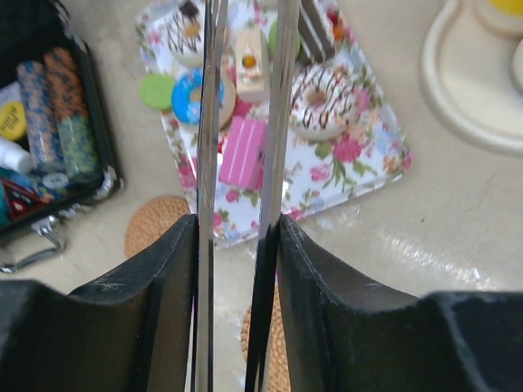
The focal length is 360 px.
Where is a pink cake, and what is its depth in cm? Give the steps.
Position in the image: (242, 149)
Edges: (239, 188), (248, 117)
Size in the image = √((248 − 239)² + (188 − 117)²) = 72 px
Real size ≈ 6.9 cm
Distance = focal length × real size / size in the image = 360 × 6.9 / 72 = 34.5 cm
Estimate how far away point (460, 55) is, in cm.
31.4
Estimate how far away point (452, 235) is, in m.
0.30
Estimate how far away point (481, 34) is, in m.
0.31
